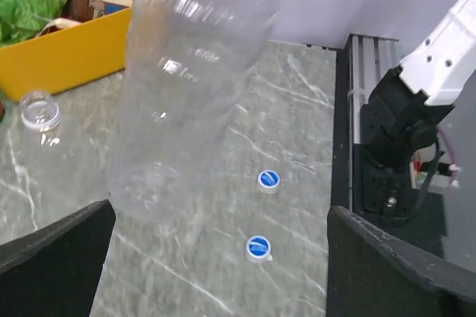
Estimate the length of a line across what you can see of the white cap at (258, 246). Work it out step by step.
Actual size: about 3.1 cm
Opposite edges: (258, 236), (258, 261)
Size in the image = 261 - 236 = 25 px
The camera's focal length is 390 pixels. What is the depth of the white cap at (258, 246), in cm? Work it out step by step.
Distance from the camera = focal length * actual size / size in the image = 390 * 3.1 / 25 = 48.4 cm
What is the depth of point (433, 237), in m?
0.500
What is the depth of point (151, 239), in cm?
48.3
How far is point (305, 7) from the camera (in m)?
0.709
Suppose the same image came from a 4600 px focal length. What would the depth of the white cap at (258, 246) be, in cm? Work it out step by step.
Distance from the camera = focal length * actual size / size in the image = 4600 * 3.1 / 25 = 570.4 cm
